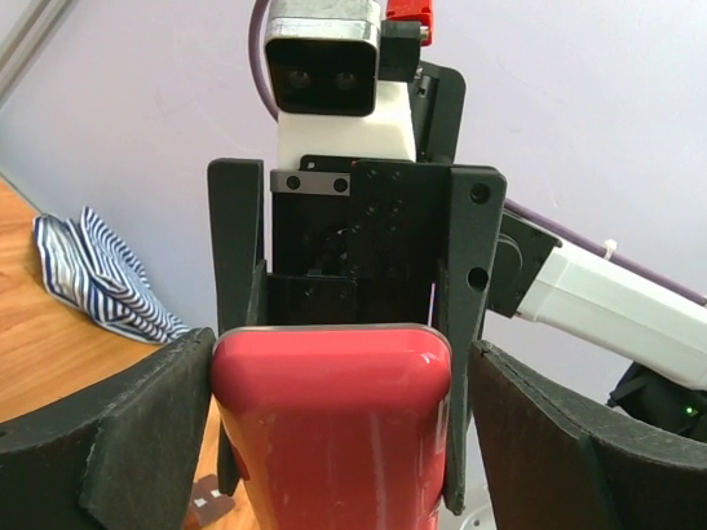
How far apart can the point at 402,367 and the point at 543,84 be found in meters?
0.639

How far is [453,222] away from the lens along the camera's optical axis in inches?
7.60

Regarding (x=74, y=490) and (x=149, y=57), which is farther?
(x=149, y=57)

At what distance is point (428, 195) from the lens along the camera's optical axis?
207mm

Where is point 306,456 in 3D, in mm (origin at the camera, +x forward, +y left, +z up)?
(132, 12, -51)

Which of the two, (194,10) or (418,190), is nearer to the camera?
(418,190)

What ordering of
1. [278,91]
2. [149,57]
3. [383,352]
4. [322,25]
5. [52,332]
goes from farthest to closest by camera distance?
[149,57]
[52,332]
[278,91]
[322,25]
[383,352]

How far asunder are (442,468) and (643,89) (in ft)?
2.183

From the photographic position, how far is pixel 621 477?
0.063 meters

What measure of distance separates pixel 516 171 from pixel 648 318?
14.73 inches

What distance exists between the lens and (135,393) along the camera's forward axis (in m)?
0.095

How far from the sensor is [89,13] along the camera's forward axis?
27.73 inches

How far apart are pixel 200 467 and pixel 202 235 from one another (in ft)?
1.139

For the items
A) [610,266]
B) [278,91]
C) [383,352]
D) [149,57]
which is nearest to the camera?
[383,352]

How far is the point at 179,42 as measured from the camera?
27.51 inches

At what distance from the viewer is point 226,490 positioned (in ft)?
0.519

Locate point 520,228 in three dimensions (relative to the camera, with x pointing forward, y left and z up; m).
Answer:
(0.295, -0.097, 0.021)

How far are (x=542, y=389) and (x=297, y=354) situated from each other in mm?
57

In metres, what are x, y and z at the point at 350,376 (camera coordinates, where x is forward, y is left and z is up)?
(0.123, 0.001, -0.027)

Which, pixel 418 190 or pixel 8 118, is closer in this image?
pixel 418 190

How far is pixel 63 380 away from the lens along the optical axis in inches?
18.13

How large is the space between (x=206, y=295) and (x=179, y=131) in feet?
0.776

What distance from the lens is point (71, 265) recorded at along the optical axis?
56.3cm
